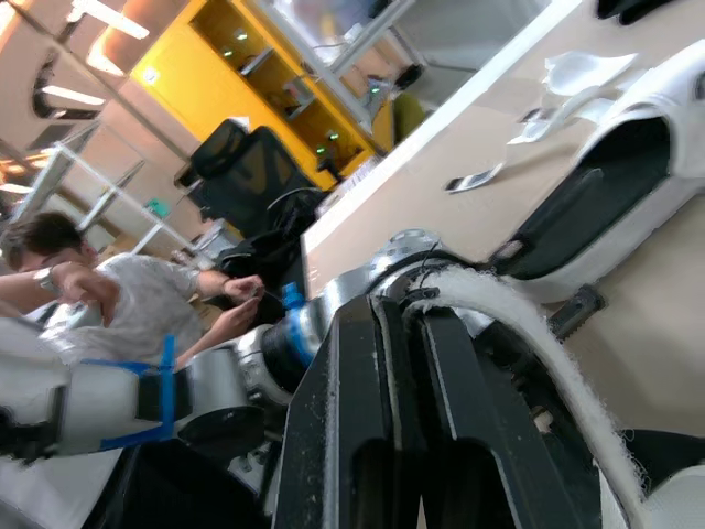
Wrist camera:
Point (130, 418) sits deeper in the scene than point (362, 337), by 9 in.
Point (583, 311) sits deeper in the scene than point (302, 400), by 6 in.
Point (364, 35) sits deeper in the scene than point (264, 335), by 27 in.
From the lens, point (133, 333) is about 42 in away.
The real-world distance between point (264, 335) and point (583, 311) is approximately 8 in.
The 3D distance between point (364, 35) and point (302, 400) comes to 44 in.
Measured point to point, point (130, 418) and point (362, 337) are 11 in apart.
